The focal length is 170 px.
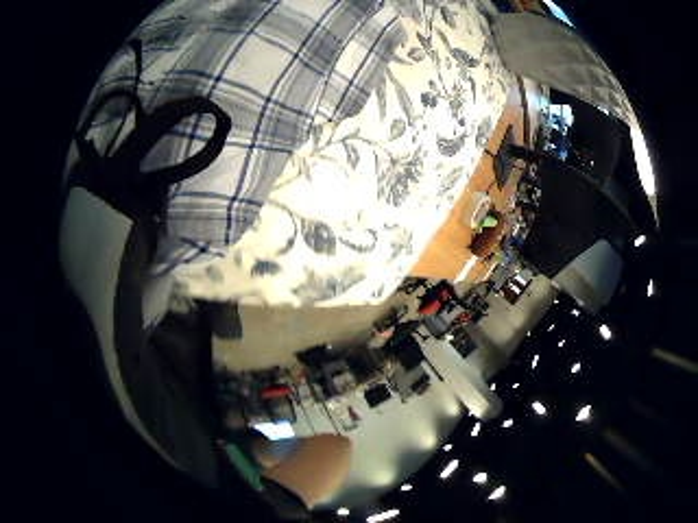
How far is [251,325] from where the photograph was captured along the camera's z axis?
1548 mm

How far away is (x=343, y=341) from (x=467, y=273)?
2.583 meters

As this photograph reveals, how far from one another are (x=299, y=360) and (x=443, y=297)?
2.445 m

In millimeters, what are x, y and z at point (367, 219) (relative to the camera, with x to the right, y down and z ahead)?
(21, -27, 231)

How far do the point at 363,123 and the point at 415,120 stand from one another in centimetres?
7.6

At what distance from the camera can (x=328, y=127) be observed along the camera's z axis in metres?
0.143

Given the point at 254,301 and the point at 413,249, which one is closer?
the point at 254,301

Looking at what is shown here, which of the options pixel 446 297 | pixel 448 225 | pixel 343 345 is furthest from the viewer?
pixel 343 345

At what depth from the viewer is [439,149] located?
0.722 feet

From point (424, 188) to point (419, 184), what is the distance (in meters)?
0.015

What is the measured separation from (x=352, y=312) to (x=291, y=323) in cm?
88.9

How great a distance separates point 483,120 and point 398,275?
1.238 ft

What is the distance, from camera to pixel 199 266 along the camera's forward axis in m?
0.153

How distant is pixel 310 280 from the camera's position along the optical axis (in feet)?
0.805

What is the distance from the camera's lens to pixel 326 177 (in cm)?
17.2

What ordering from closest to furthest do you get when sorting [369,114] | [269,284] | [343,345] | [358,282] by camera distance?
[369,114] → [269,284] → [358,282] → [343,345]

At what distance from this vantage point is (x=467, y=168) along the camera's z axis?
0.283 meters

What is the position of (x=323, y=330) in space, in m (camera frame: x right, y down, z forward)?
(-0.411, 1.331, 2.234)

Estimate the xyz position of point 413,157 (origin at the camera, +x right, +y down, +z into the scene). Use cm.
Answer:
(8.3, -11.0, 20.8)

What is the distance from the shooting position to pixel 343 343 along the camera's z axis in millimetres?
2832

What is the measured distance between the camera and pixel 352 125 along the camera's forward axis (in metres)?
0.151

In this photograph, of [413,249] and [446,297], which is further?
[446,297]
